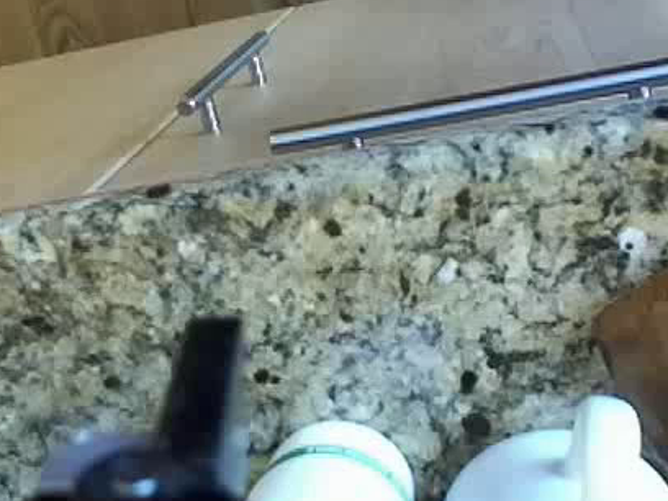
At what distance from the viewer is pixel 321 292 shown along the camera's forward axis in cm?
48.7

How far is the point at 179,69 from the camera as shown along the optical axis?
911mm

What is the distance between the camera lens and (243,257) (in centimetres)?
48.7

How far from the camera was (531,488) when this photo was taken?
1.482ft

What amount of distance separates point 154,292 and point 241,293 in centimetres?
3.7

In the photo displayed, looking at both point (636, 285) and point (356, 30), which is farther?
point (356, 30)

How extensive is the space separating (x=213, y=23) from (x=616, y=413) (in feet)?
3.134

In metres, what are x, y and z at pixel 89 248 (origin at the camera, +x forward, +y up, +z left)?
(0.498, 0.001, 0.101)

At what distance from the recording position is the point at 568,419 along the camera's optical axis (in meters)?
0.488

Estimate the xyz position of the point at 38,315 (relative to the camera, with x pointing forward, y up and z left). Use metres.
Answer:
(0.513, -0.027, 0.126)

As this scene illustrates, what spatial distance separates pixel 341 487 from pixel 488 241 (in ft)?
0.360

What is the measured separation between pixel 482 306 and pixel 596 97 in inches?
3.70

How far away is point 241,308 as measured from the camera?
1.628 feet

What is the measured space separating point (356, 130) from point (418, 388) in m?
0.109

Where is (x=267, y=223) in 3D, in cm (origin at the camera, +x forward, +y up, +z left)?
(48.0, 1.1, 2.7)

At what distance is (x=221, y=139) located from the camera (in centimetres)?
56.8

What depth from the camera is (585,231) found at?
459mm

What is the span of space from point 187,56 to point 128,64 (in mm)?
75

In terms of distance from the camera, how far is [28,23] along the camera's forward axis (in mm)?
1372

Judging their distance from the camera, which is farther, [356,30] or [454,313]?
[356,30]
